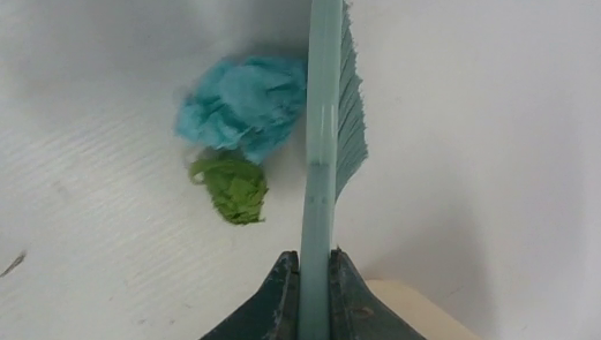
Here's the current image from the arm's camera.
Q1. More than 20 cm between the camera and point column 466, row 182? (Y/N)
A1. Y

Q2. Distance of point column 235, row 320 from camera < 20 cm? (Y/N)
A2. Y

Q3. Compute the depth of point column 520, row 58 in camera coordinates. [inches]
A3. Looks like 12.7 in.

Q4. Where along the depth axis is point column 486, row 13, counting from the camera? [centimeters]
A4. Somewhere near 29.7 cm.

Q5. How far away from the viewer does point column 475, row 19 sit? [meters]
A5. It's roughly 0.294 m from the lens.

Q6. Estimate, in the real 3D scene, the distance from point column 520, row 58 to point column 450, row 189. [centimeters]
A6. Looks like 9.6 cm.

